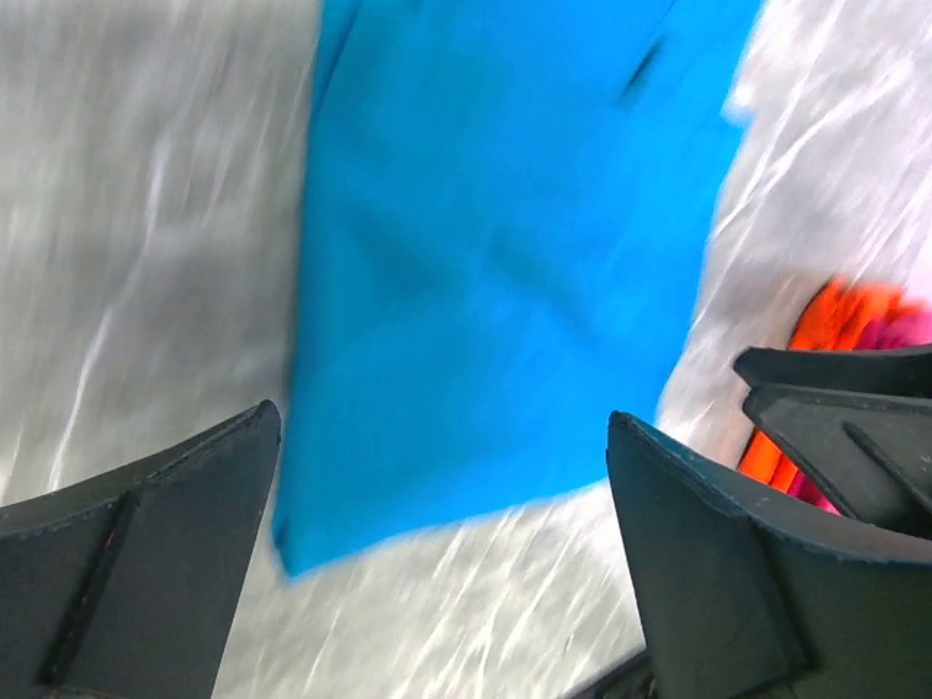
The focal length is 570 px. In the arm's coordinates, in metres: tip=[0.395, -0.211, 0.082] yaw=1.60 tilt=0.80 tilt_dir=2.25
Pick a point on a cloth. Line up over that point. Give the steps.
Cloth: pixel (519, 159)
Going straight down, the gripper lands at: (339, 349)
Offset right in the picture ≈ 0.078 m
Offset up in the picture ≈ 0.055 m
Picture right, in the arm's axes = (cos(yaw), sin(yaw)) = (cos(1.60), sin(1.60)) = (-0.029, 1.000)
Picture up, in the arm's axes = (-sin(yaw), cos(yaw)) = (-1.000, -0.029)
Move = offset right × picture right + offset up × picture up = 0.078 × (-0.029, 1.000) + 0.055 × (-1.000, -0.029) = (-0.057, 0.076) m
Goal = tip + move = (0.395, -0.211) + (-0.057, 0.076) = (0.338, -0.135) m
Length of the move = √((-0.057)² + 0.076²) = 0.095 m
Lined up already (within 0.02 m)? 0.095 ≥ 0.02, so no
